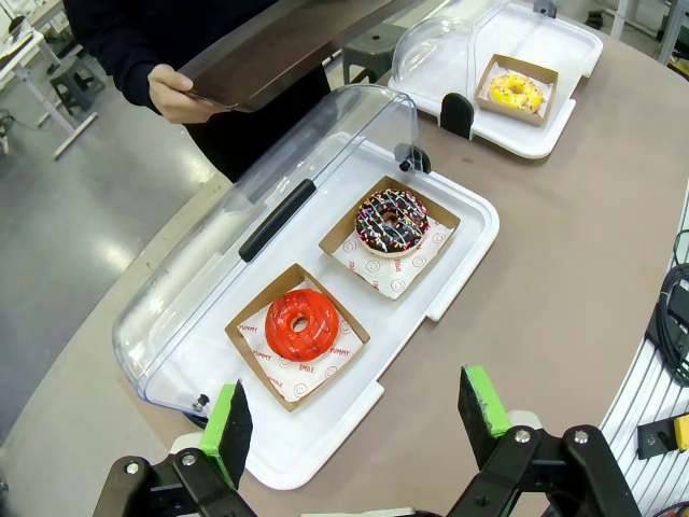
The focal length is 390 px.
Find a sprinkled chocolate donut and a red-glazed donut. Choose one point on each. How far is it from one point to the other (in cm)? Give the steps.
Sprinkled chocolate donut: at (391, 223), depth ≈ 49.7 cm
Red-glazed donut: at (303, 345), depth ≈ 44.9 cm
Difference in the image plane ≈ 18.3 cm
Depth difference = 49.7 − 44.9 = 4.8 cm
Total distance = √(difference in the image plane² + depth difference²) = √(18.3² + 4.8²) = 18.9 cm
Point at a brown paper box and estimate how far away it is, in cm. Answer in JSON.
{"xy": [532, 70], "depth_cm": 59.7}
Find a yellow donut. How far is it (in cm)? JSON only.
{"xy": [512, 91], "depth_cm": 57.4}
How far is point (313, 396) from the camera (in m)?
0.45
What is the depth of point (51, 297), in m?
1.81
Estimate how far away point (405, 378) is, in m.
0.45
